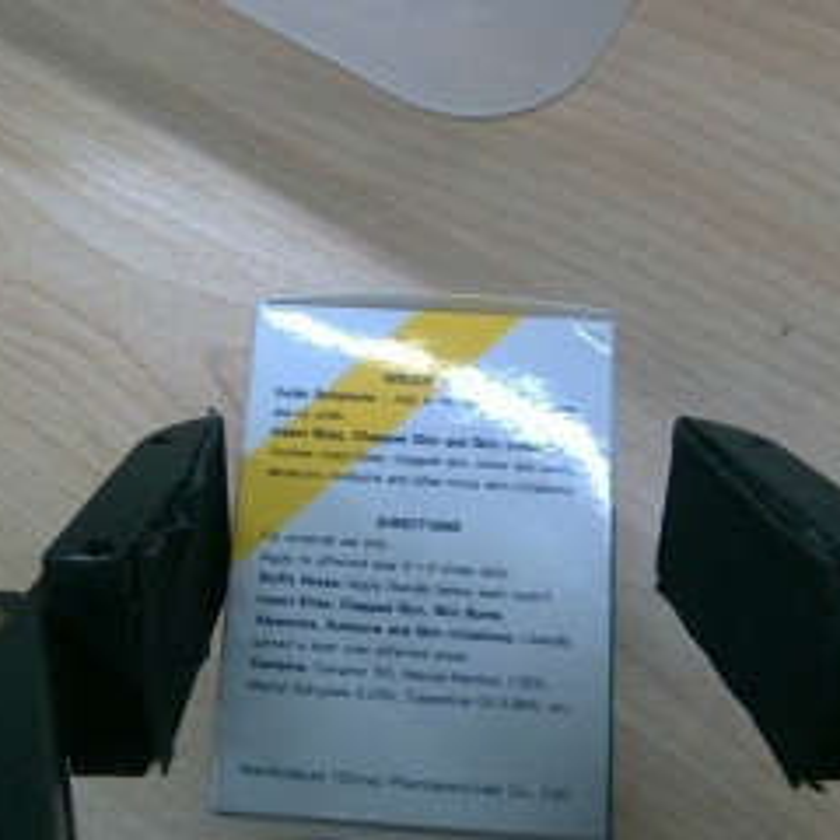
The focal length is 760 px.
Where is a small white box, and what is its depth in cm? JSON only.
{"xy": [414, 708], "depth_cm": 8.3}
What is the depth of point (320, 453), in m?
0.090
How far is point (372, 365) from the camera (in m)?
0.092
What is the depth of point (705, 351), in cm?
13.8
